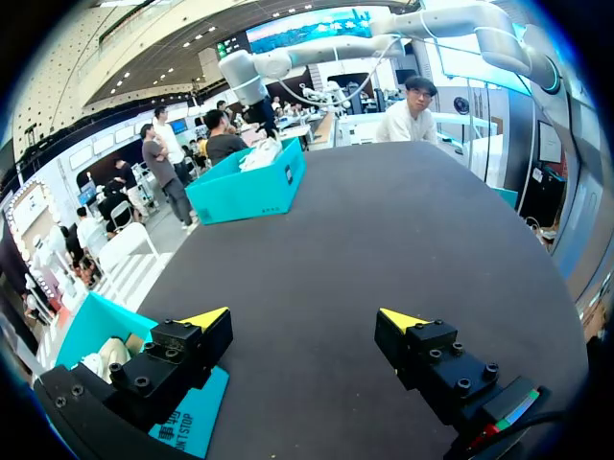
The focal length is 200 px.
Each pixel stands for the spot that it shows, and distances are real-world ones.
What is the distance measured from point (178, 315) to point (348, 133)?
6.608 feet

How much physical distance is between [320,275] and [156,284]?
0.429 metres

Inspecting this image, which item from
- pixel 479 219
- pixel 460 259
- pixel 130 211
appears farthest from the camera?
pixel 130 211

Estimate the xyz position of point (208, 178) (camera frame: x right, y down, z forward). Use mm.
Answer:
(-337, -197, 635)

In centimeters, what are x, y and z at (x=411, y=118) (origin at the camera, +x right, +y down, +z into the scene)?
(68.5, -75.3, 102.2)

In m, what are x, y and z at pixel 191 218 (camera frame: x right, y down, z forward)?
(-1.508, -0.224, 2.394)

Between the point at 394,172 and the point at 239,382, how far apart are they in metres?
0.700

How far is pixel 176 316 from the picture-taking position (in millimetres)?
323

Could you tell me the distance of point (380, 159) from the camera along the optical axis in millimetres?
735

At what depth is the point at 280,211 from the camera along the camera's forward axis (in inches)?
21.29

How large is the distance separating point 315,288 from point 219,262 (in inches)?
9.65

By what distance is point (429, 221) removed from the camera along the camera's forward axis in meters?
0.382

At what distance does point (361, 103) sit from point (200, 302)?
3699mm

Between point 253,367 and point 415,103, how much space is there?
1407 mm

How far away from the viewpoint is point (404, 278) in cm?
29.2

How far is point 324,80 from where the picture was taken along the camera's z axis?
5.598 meters

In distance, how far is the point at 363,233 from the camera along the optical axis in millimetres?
405

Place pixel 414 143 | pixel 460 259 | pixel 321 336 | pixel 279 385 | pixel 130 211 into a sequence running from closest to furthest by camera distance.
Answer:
pixel 279 385
pixel 321 336
pixel 460 259
pixel 414 143
pixel 130 211

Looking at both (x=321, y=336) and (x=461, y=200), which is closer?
(x=321, y=336)

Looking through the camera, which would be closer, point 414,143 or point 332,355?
point 332,355

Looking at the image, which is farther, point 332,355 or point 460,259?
point 460,259

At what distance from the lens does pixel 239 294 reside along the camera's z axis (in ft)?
1.131

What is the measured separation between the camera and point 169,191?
2064 mm
